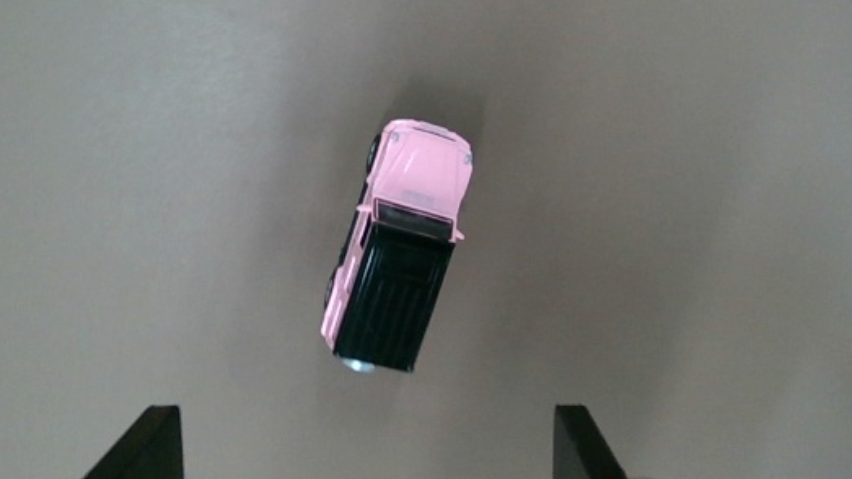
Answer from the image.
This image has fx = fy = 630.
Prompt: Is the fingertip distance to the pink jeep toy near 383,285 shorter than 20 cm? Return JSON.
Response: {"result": true}

